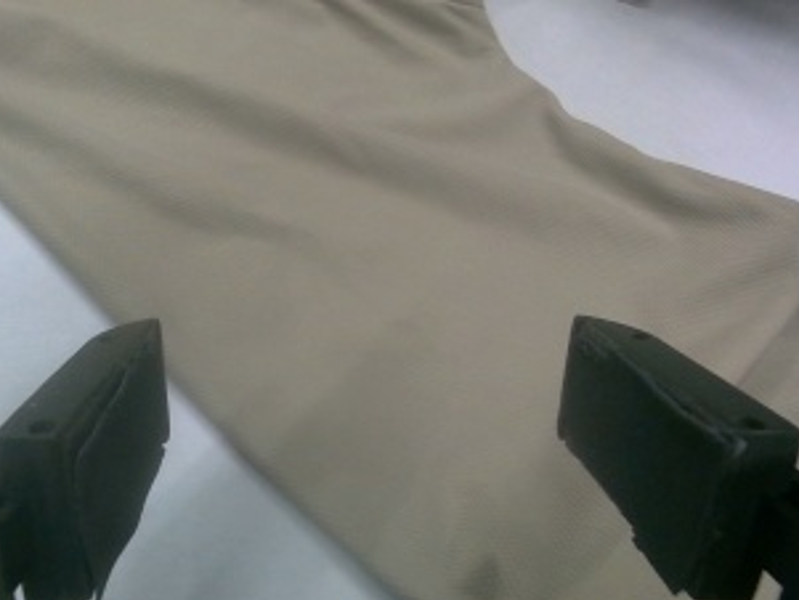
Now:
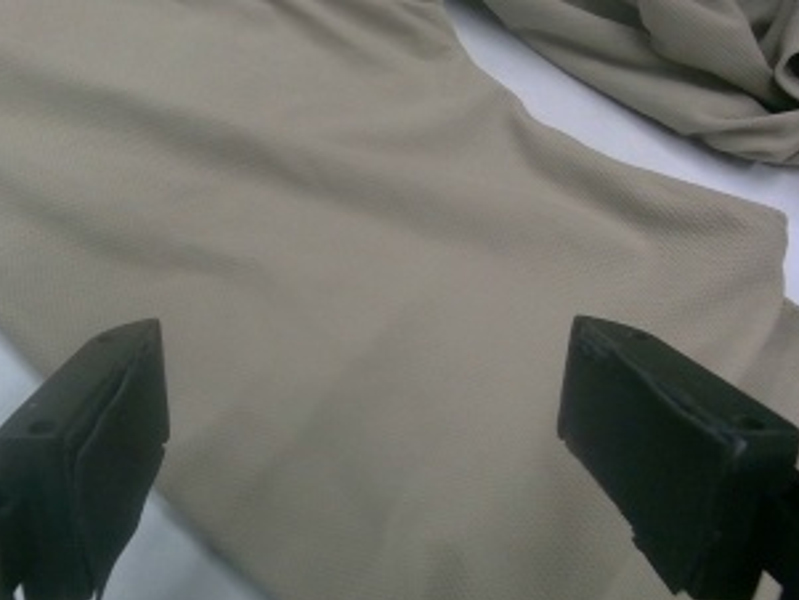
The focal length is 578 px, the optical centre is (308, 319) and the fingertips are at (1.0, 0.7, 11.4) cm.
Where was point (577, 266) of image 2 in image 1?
[605, 251]
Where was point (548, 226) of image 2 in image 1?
[579, 213]
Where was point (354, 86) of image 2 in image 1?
[400, 80]
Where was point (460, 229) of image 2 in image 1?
[496, 212]
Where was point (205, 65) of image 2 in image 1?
[264, 56]
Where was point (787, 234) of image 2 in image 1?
out of view
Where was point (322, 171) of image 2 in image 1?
[369, 154]
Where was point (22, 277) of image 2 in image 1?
[96, 233]
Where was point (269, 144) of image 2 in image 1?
[321, 129]
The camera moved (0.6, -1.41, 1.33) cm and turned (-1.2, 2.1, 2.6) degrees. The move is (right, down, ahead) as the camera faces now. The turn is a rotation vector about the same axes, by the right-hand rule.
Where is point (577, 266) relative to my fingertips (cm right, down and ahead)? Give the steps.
Match in image 1: (605, 251)
Lens distortion: small
Without the rotation = (605, 251) rotated by (1.2, -2.1, -2.6) degrees = (576, 227)
Parallax in y = 227 − 266 = -39 px
Pixels from centre = 227 − 319 = -92 px
Depth = (focal length × move down − pixels from centre × move ahead) ÷ parallax = (578 × (-1.41) − (-92) × 1.33) ÷ (-39) = (-814.98 − (-122.36)) ÷ (-39) = -692.62 ÷ (-39) = 17.8 cm
Right of the camera = (x − centre x) × depth ÷ focal length = (577 − 308) × 17.8 ÷ 578 = 8.3 cm
Down from the camera = (y − centre y) × depth ÷ focal length = (266 − 319) × 17.8 ÷ 578 = -1.6 cm
From the fingertips = (right, down, depth) − fingertips = (8.3, -1.6, 17.8) − (1.0, 0.7, 11.4) = (7.3, -2.3, 6.4) cm
Between the fingers? no
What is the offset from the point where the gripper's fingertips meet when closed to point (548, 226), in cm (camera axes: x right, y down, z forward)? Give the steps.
Match in image 1: (579, 213)
Lens distortion: small
Without the rotation = (579, 213) rotated by (1.2, -2.1, -2.6) degrees = (549, 191)
Parallax in y = 191 − 226 = -35 px
Pixels from centre = 191 − 319 = -128 px
Depth = (focal length × move down − pixels from centre × move ahead) ÷ parallax = (578 × (-1.41) − (-128) × 1.33) ÷ (-35) = (-814.98 − (-170.24)) ÷ (-35) = -644.74 ÷ (-35) = 18.4 cm
Right of the camera = (x − centre x) × depth ÷ focal length = (548 − 308) × 18.4 ÷ 578 = 7.6 cm
Down from the camera = (y − centre y) × depth ÷ focal length = (226 − 319) × 18.4 ÷ 578 = -3.0 cm
From the fingertips = (right, down, depth) − fingertips = (7.6, -3.0, 18.4) − (1.0, 0.7, 11.4) = (6.6, -3.7, 7.0) cm
Between the fingers? no
